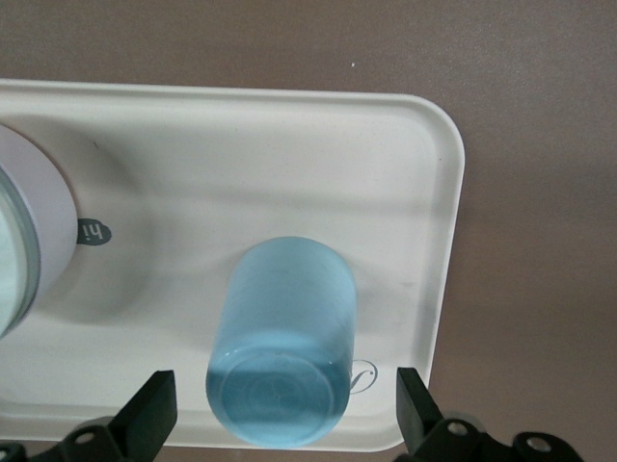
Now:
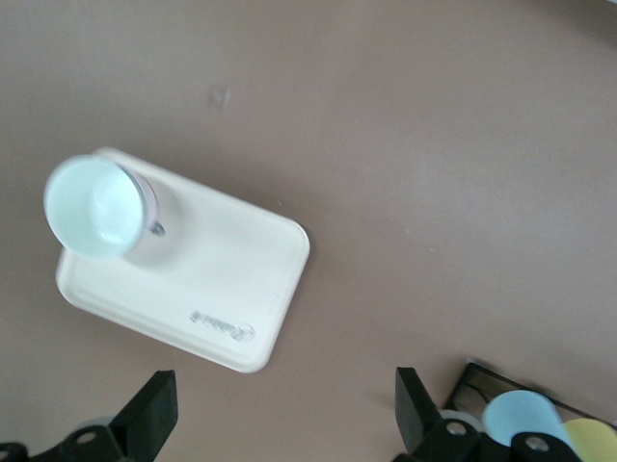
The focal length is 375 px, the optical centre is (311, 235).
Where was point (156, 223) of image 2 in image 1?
[85, 222]
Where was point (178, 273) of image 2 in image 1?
[177, 310]
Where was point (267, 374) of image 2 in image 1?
hidden
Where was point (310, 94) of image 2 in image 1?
out of view
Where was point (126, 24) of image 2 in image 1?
out of view
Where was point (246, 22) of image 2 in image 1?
out of view
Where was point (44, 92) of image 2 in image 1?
out of view
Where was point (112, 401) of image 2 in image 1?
out of view
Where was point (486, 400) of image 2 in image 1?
out of view
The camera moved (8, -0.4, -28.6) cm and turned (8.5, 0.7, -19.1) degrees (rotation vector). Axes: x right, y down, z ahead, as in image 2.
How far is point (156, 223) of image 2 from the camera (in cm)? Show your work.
In image 1: (85, 222)
Lens distortion: small
Without the rotation = (85, 222) rotated by (-8.5, -0.7, 19.1) degrees = (88, 203)
Shift in x = 88 - 156 = -68 px
Pixels from centre = 88 - 311 = -223 px
Depth = (focal length · move right - pixels from centre · move ahead) / shift = (375 · 8 - (-223) · (-28.6)) / (-68) = (3000 - 6377.8) / (-68) = -3377.8 / (-68) = 49.7 cm
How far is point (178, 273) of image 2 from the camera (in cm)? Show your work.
In image 1: (177, 310)
Lens distortion: small
Without the rotation = (177, 310) rotated by (-8.5, -0.7, 19.1) degrees = (140, 318)
Shift in y = 318 - 273 = 45 px
Pixels from centre = 318 - 235 = 83 px
Depth = (focal length · move down - pixels from centre · move ahead) / shift = (375 · (-0.4) - 83 · (-28.6)) / 45 = (-150 - (-2373.8)) / 45 = 2223.8 / 45 = 49.4 cm
